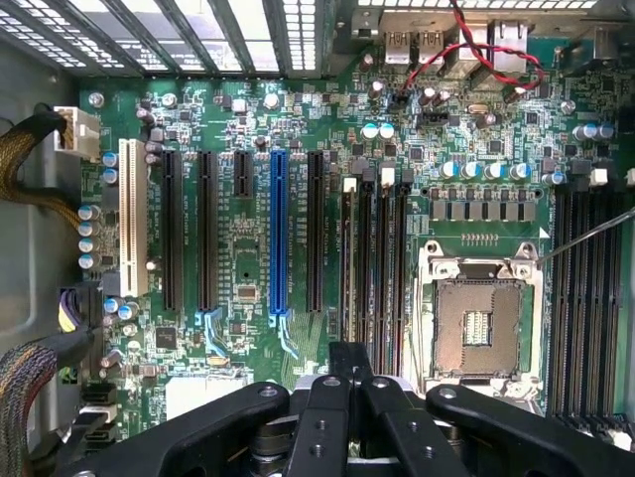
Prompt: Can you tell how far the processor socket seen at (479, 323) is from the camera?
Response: 228 mm

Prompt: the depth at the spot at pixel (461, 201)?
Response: 226 mm

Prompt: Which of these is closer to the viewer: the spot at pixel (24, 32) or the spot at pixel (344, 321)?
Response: the spot at pixel (24, 32)

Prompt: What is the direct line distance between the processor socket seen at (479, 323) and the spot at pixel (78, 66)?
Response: 265 mm

